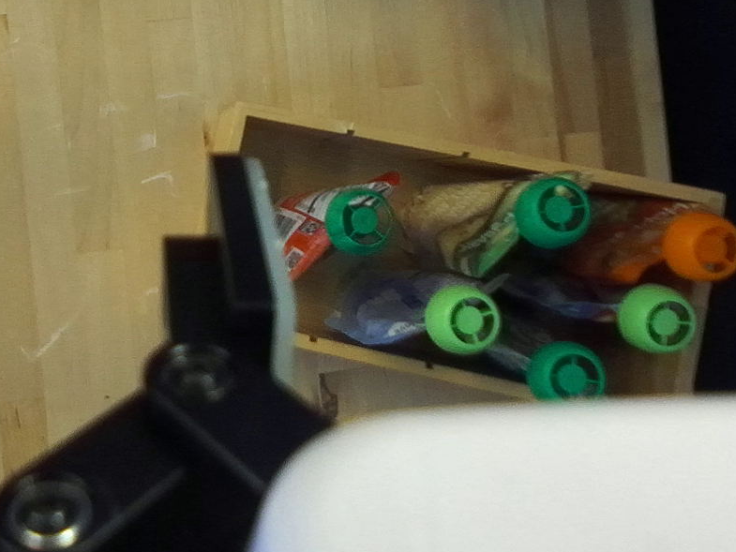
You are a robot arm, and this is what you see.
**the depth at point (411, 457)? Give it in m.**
0.093 meters

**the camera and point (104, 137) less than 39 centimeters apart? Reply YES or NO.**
NO

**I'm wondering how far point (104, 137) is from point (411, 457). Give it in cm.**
51.6 centimeters

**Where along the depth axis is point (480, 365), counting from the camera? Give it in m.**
0.644 meters

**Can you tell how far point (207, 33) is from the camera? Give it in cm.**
58.7 centimeters

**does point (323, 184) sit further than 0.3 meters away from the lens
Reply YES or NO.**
YES

